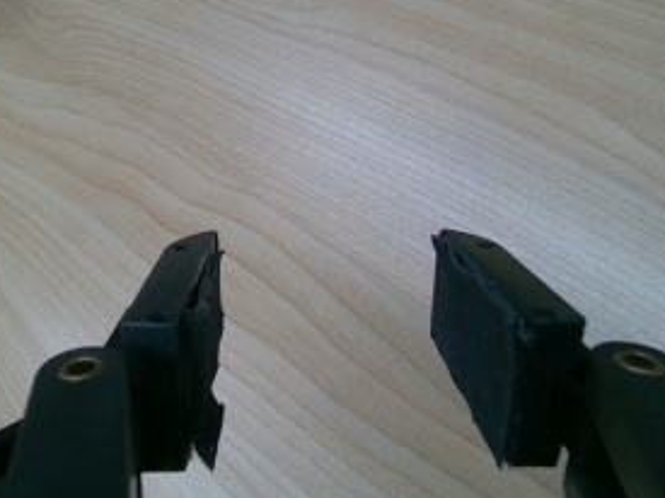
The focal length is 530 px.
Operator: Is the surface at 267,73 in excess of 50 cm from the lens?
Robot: No
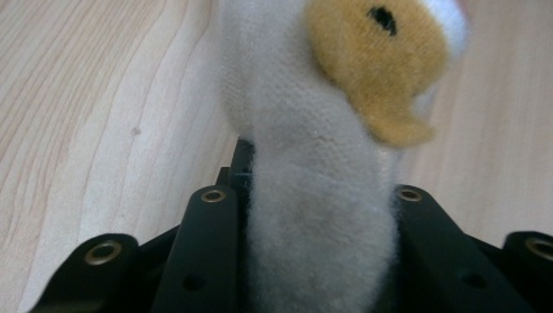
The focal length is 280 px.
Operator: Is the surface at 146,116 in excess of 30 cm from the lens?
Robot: No
